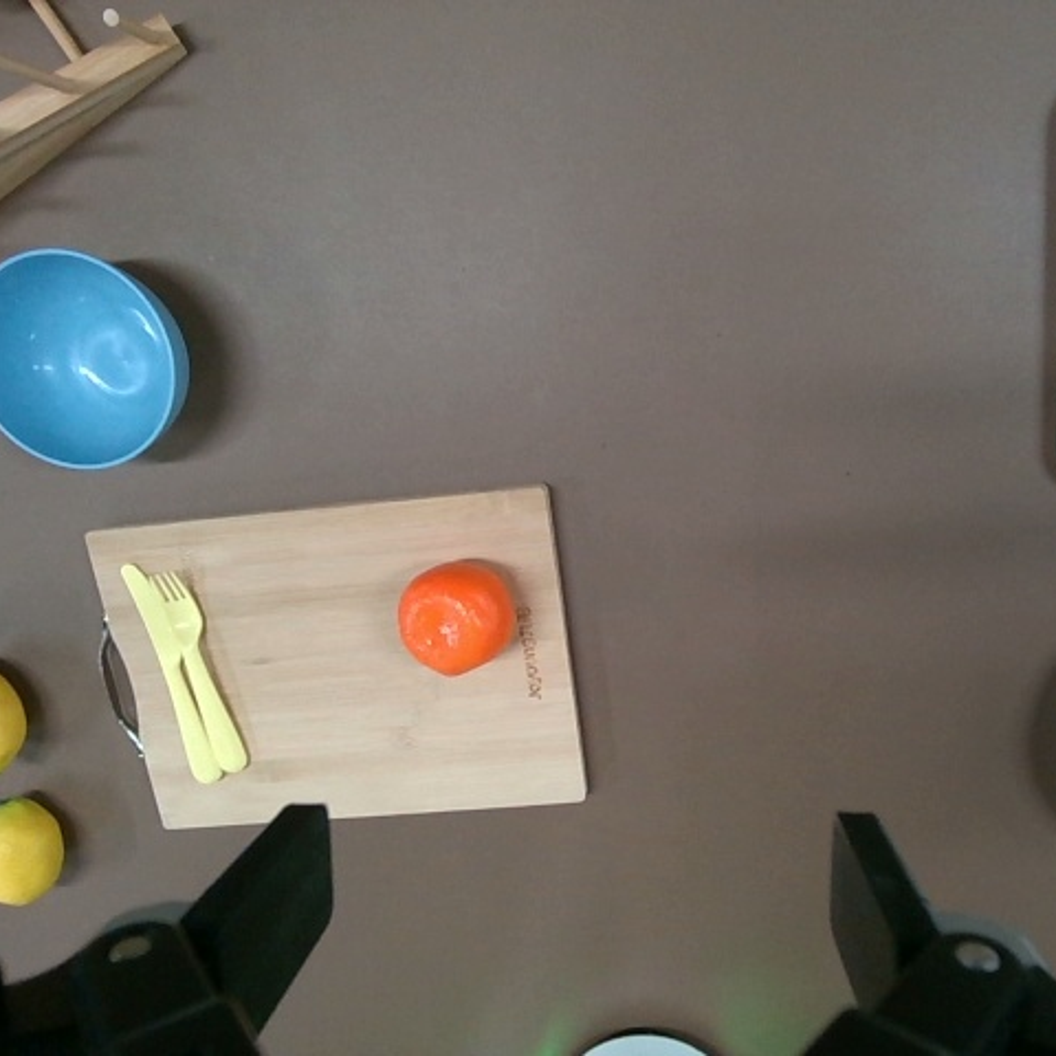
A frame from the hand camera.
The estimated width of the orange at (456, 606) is 3.0in.
